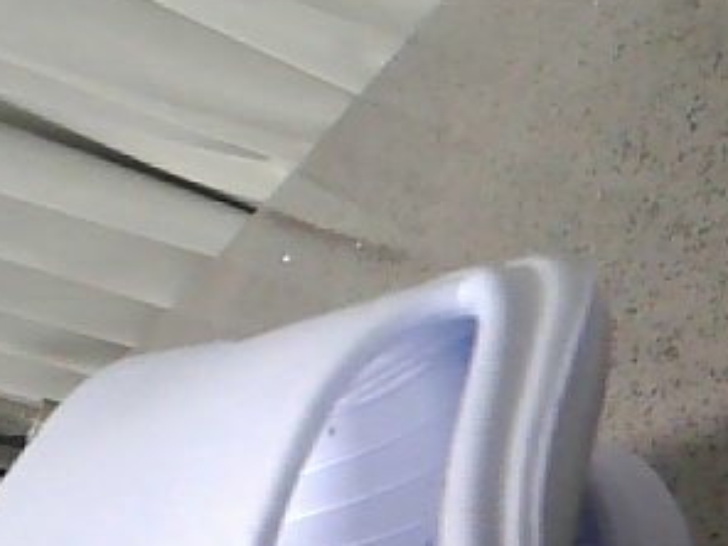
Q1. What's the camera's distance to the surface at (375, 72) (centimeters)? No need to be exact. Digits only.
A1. 85

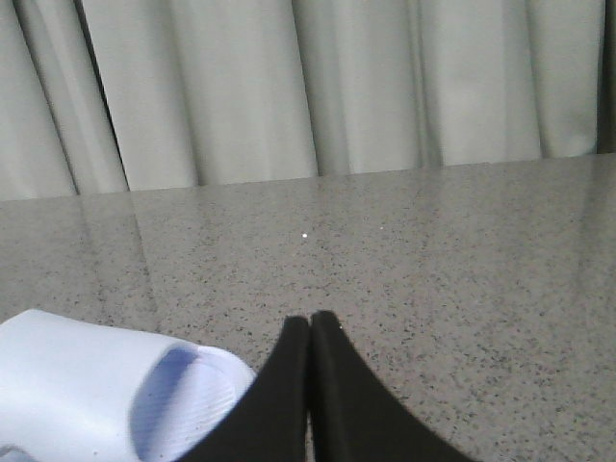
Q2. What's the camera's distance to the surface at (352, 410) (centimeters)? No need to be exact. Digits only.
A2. 7

